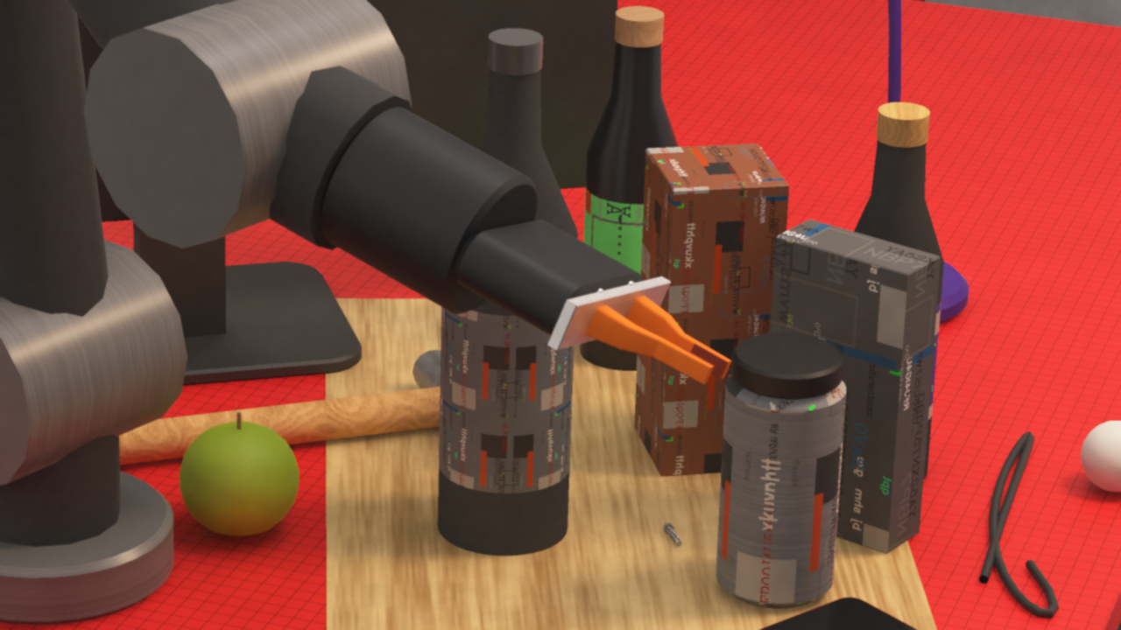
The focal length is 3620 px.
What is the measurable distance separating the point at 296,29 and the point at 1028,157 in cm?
107.7

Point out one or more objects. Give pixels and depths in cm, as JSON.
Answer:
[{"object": "bolt", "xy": [672, 534], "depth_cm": 209.9}]

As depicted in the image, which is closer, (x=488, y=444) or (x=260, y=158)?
(x=260, y=158)

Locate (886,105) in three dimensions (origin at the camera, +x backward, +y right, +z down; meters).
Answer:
(-2.118, 0.191, -0.123)

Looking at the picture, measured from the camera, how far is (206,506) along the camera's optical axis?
6.766 feet

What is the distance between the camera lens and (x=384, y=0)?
7.552 ft

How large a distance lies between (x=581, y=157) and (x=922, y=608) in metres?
0.48

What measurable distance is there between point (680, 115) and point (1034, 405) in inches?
22.12

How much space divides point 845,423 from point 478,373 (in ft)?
0.71

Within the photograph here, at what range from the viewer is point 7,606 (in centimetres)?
197.7

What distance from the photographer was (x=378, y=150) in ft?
5.61

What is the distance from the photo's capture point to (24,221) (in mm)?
1930

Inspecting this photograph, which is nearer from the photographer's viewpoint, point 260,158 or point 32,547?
point 260,158

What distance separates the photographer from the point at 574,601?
6.655 feet

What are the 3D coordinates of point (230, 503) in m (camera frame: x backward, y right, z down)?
(-2.057, -0.187, 0.107)

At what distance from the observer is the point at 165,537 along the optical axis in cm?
201.9

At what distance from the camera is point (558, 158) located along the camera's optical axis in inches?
93.62

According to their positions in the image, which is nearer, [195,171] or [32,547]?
[195,171]
